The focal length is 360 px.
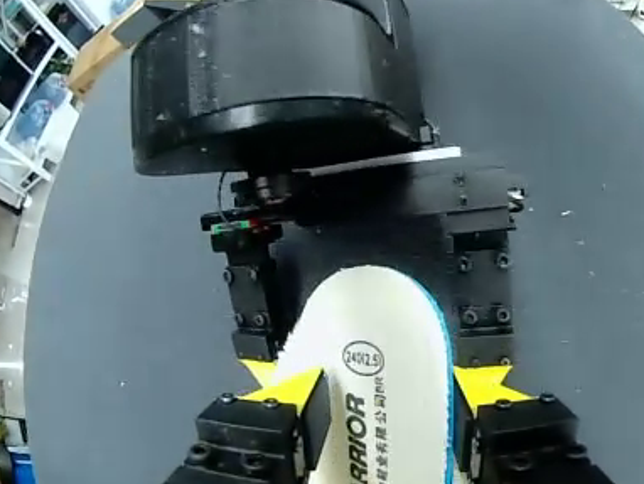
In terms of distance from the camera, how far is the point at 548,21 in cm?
20.1

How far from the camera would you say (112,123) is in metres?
0.368

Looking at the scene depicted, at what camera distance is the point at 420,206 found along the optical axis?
0.354ft

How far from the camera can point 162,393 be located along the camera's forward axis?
203 mm

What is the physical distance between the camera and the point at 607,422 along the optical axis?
10.9 centimetres

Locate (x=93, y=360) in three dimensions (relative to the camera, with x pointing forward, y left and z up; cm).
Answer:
(24.0, 19.4, -9.4)

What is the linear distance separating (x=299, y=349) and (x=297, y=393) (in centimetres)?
3.4

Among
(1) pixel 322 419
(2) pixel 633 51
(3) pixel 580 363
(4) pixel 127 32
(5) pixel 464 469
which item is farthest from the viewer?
(4) pixel 127 32

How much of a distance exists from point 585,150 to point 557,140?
0.061 ft

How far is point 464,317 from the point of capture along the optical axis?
117 millimetres

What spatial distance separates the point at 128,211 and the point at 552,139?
323 mm

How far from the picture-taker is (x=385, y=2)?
0.085 meters

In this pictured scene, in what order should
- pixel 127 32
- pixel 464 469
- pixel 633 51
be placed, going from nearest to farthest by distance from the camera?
pixel 464 469 → pixel 633 51 → pixel 127 32

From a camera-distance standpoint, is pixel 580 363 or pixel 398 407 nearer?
pixel 398 407

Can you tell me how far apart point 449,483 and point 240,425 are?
0.188 ft

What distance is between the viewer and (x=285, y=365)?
0.133 meters

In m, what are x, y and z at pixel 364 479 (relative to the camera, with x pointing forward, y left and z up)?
(0.087, -0.009, -0.069)

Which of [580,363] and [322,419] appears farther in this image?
[580,363]

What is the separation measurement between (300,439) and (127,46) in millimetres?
1432

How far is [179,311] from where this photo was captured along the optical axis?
21.8 cm

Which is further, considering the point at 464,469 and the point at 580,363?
the point at 580,363

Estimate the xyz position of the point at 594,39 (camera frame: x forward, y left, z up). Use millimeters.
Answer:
(180, -200, 160)

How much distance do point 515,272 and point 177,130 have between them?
15.5 cm
